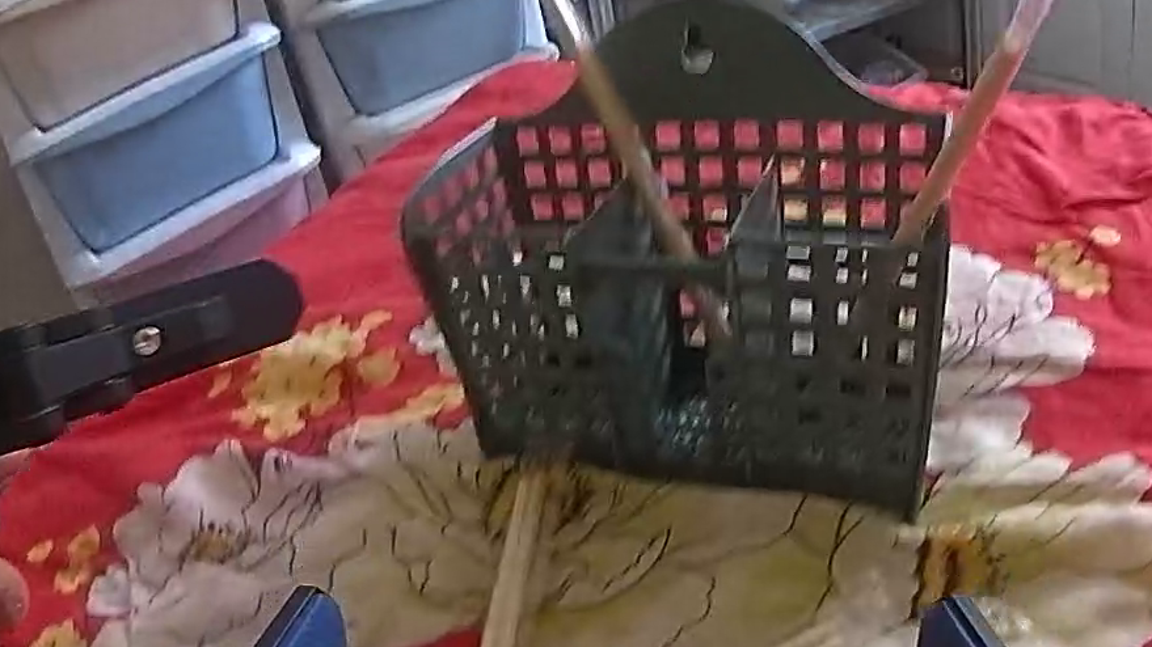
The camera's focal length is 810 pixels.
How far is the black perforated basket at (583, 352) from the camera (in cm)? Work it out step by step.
Real span ≈ 16.8 cm
Edges: (644, 474), (712, 1)
Span in pixels = √((712 - 644)² + (474 - 1)²) = 478 px
Distance from the camera = focal length × real span / span in pixels = 810 × 16.8 / 478 = 28.5 cm
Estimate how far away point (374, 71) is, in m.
0.907
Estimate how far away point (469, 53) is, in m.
0.975
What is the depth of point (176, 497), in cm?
31.6
